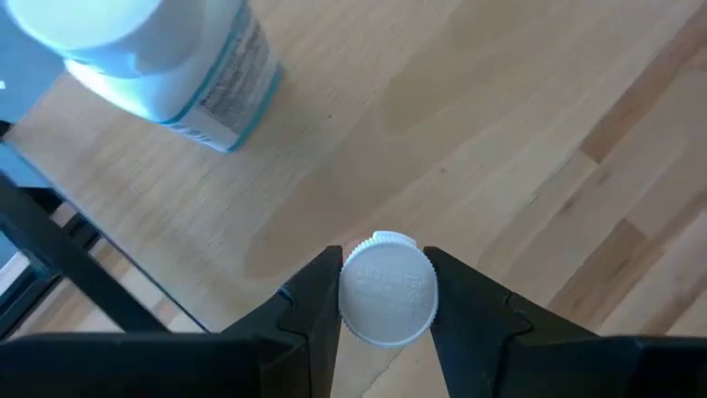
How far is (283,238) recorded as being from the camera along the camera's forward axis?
15.7 centimetres

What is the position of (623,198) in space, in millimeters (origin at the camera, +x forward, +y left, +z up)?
(298, -225, 3)

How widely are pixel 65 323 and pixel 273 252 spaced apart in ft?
0.903

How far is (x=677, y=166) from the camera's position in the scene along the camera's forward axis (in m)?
0.298

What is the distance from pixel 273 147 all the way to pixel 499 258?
0.223 m

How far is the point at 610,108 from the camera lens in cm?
15.5

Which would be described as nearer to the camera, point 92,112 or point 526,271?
point 92,112

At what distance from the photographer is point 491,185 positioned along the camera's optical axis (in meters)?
0.155

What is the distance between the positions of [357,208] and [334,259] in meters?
0.064

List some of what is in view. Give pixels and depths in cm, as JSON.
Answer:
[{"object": "small white-capped bottle", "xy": [384, 290], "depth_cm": 9.4}, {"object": "shelf board", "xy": [330, 144], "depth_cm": 15.8}, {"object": "teal label", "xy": [235, 91], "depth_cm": 12.2}]

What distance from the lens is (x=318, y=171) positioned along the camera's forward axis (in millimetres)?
157

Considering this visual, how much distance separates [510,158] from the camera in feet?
0.509

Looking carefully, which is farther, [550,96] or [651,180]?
[651,180]

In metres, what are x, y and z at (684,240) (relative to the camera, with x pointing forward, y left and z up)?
(0.295, -0.274, -0.032)

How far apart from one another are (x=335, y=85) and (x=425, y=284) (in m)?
0.102

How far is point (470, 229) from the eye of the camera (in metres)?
0.155

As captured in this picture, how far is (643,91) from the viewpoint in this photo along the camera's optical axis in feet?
0.986

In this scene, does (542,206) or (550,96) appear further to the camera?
(542,206)
